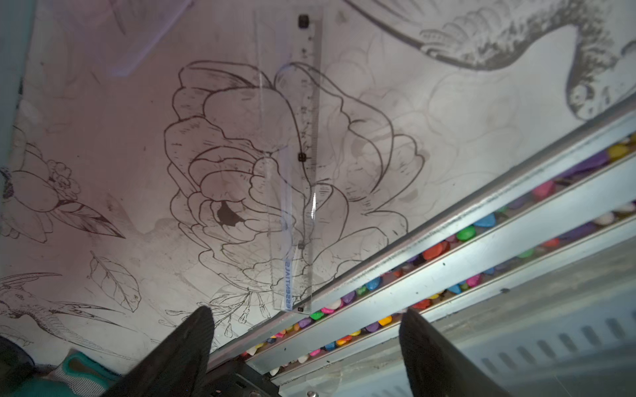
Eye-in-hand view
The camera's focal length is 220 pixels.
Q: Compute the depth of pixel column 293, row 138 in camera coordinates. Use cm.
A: roughly 10.6 cm
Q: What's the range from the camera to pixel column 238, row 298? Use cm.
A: roughly 16.2 cm
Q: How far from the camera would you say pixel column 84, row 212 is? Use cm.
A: roughly 14.6 cm
